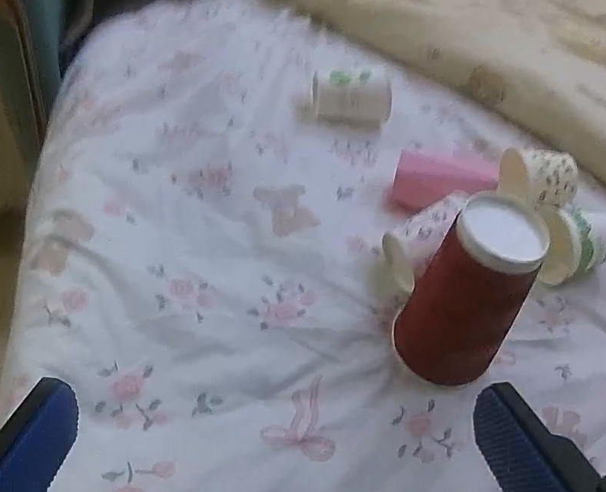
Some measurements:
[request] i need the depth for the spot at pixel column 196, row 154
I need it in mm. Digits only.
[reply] 439
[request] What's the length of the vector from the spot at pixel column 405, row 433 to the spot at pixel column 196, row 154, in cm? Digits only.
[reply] 31.1
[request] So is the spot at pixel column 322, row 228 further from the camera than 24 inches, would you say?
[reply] Nope.
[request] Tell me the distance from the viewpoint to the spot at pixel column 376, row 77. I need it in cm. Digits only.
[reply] 48.7
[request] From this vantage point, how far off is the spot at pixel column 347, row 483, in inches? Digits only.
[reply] 10.2
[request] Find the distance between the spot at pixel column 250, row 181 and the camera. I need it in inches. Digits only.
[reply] 16.7
